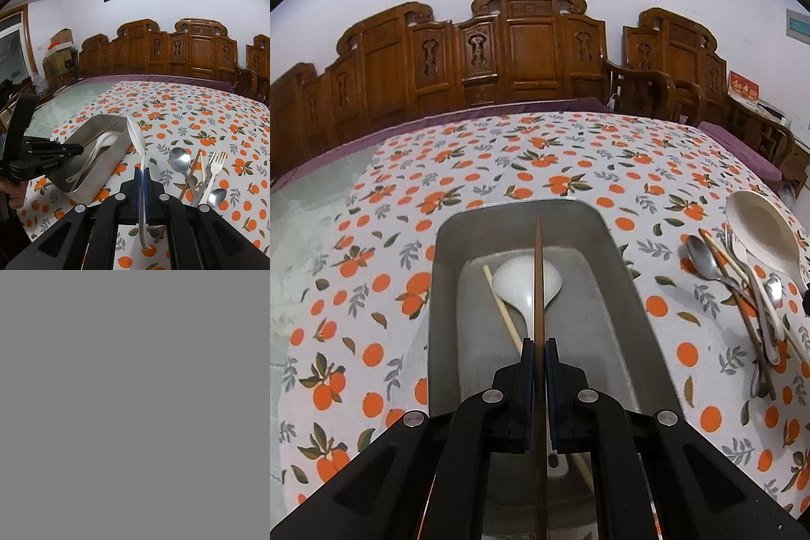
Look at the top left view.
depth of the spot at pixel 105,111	0.46 m
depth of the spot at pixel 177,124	0.34 m
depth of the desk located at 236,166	0.20 m
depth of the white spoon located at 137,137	0.15 m
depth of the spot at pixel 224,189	0.16 m
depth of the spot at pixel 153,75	1.16 m
